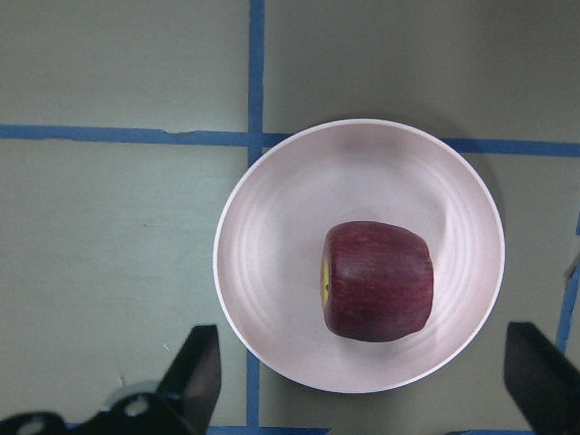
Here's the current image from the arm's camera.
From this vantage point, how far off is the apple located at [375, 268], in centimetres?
Roughly 27.2 cm from the viewpoint.
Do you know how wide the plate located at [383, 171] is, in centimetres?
19.7 cm or so.
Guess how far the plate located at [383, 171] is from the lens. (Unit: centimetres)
Approximately 33.0 cm.
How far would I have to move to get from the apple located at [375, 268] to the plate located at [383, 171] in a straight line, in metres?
Looks like 0.085 m.
